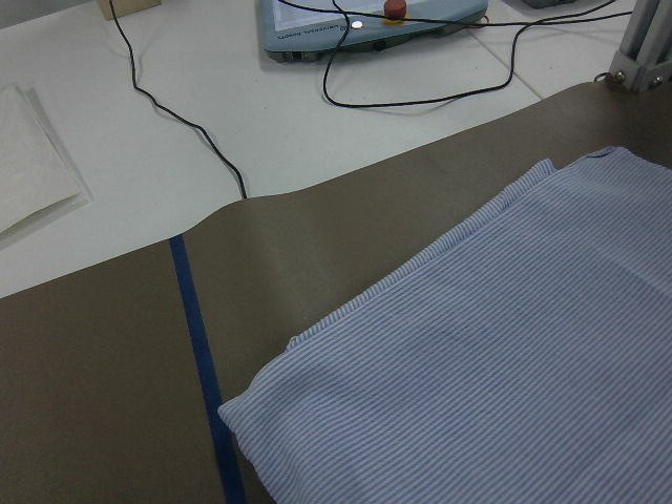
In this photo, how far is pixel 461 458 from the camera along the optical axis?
24.3 cm

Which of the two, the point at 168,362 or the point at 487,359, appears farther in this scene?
the point at 168,362

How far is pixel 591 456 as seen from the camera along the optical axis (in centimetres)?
23.9

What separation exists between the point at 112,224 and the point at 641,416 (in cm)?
48.9

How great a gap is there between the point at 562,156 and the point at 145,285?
31.1 centimetres

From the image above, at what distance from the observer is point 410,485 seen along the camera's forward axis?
0.762 feet

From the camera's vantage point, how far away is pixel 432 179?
360 mm

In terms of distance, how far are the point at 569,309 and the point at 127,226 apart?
1.397 ft

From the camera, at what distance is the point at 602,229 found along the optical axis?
0.317 meters

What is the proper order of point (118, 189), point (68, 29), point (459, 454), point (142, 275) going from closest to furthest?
point (459, 454)
point (142, 275)
point (118, 189)
point (68, 29)

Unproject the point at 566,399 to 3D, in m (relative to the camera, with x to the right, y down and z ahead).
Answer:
(0.121, 0.076, 0.256)

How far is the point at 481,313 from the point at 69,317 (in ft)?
0.876

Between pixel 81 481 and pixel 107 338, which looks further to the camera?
pixel 107 338

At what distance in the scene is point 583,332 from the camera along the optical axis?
0.909 ft

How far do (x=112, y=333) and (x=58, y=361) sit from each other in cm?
3.6

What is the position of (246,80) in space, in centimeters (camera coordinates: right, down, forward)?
(-11.8, -22.9, 64.0)

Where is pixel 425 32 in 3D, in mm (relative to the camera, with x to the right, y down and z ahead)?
(115, -287, 629)

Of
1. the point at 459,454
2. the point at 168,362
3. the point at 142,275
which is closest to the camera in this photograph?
the point at 459,454

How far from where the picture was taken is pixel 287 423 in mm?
246

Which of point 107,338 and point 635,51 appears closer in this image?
point 107,338

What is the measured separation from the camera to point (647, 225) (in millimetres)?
313

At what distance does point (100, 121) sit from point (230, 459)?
0.521m

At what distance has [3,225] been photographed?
0.528m
